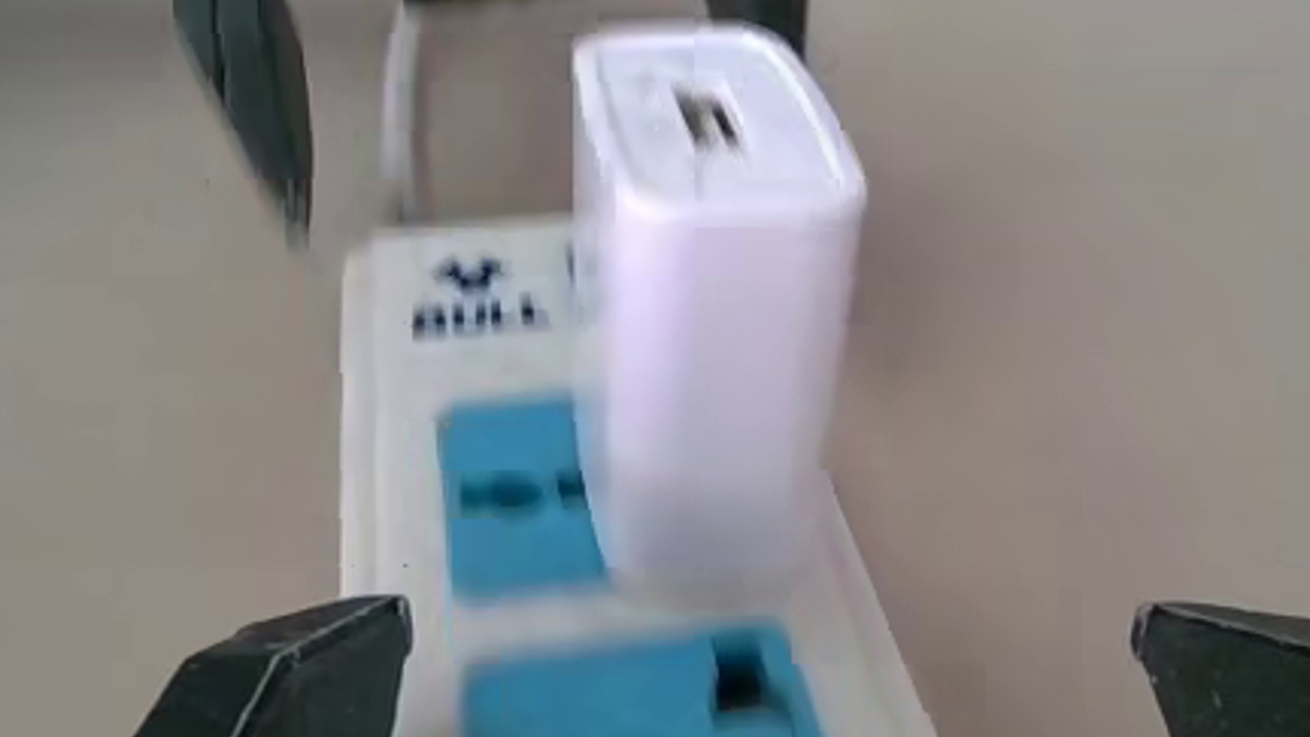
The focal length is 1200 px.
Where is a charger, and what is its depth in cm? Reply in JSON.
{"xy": [711, 307], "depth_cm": 11.3}
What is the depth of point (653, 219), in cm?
10.6
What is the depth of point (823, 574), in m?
0.14
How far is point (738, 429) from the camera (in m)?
0.12
